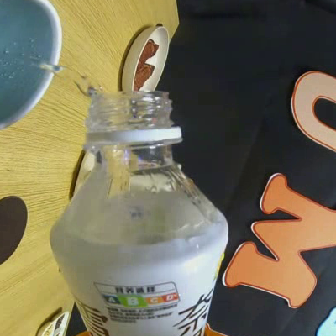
The distance from the camera to point <225, 310> is 0.666 m.
The dark round coaster located at <0, 231> lies at a distance from the bottle located at <140, 273> of about 0.331 m.
The dark round coaster located at <0, 231> appears at a camera distance of 0.311 m.
Between point <60, 288> and point <57, 19>, the distance is 0.697 m.
The camera's distance to the bottle located at <140, 273> comes out to 0.068 m.
From the viewpoint of this photo, point <301, 177> is 0.702 m away.
